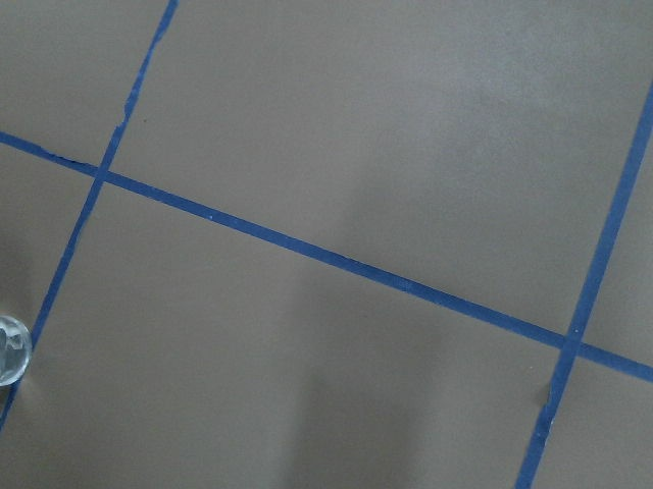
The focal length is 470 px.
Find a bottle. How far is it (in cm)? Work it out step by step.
Position in the image: (14, 335)
Edge pixels: (15, 319), (15, 380)
Apparent span = 380 − 319 = 61 px
Actual span ≈ 5.1 cm
Distance = focal length × actual span / apparent span = 470 × 5.1 / 61 = 39.3 cm
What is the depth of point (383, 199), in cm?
36.7
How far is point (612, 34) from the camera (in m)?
0.350
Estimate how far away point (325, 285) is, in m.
0.367
